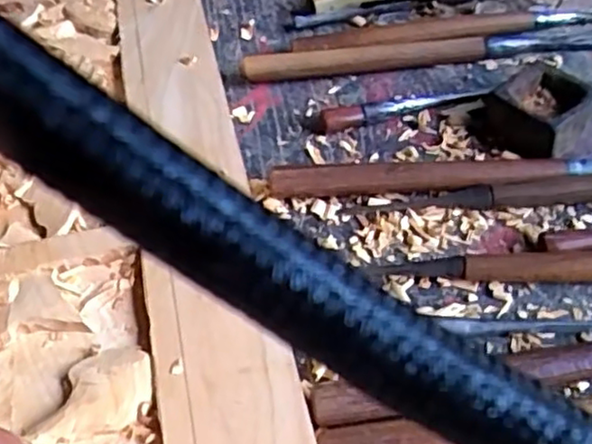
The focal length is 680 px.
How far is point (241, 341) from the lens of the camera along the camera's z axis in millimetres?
260

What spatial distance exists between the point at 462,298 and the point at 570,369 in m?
0.062

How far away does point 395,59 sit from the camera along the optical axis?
0.438 metres

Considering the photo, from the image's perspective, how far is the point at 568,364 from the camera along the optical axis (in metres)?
0.285

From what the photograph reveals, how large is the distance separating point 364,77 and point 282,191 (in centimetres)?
11.5

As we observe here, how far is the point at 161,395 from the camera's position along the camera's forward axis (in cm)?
24.8

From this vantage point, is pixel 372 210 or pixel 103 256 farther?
pixel 372 210

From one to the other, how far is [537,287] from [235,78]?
0.245 meters

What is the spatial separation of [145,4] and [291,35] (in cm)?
11.3

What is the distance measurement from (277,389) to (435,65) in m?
0.272

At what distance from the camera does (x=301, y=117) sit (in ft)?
1.404

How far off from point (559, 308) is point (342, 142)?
0.160 metres

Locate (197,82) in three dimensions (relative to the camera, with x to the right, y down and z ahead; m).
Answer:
(-0.053, -0.075, 0.367)

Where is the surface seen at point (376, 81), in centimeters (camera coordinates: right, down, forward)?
(5.3, -9.1, 44.3)

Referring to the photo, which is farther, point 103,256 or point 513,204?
point 513,204

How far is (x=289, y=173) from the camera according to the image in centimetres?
37.1

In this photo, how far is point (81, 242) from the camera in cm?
29.9

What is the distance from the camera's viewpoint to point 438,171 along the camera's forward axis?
0.365 meters

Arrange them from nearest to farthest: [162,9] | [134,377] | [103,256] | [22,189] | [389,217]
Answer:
1. [134,377]
2. [103,256]
3. [22,189]
4. [389,217]
5. [162,9]

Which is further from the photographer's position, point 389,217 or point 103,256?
point 389,217

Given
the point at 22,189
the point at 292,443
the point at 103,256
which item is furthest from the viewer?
the point at 22,189

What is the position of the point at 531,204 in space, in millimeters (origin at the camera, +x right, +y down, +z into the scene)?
(122, -9, 353)

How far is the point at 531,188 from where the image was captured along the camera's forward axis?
1.154 ft
